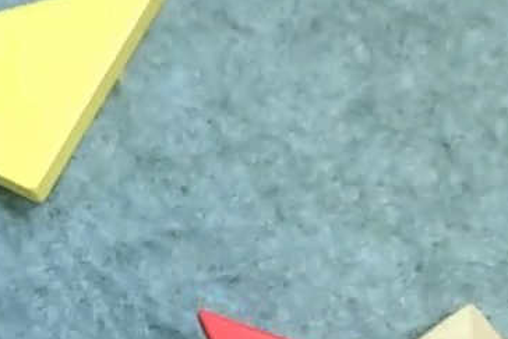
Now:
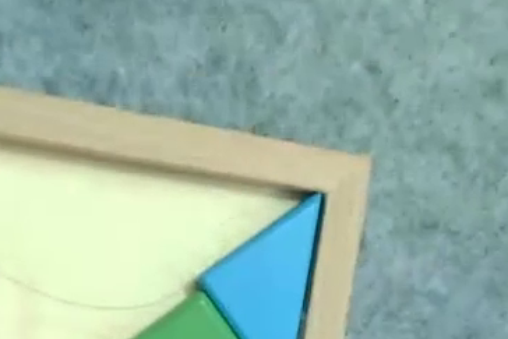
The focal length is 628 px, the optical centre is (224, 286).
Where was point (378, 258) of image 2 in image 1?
out of view
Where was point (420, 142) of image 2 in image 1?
out of view
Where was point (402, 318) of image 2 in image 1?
out of view
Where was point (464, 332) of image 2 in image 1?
out of view
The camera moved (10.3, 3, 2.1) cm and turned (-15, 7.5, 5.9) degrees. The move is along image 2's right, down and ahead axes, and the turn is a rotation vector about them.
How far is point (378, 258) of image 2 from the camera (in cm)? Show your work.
Match in image 1: out of view, so can't triangulate
Depth by eye ≈ 16.2 cm
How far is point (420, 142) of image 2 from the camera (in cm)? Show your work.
Match in image 1: out of view, so can't triangulate
Depth by eye ≈ 16.3 cm
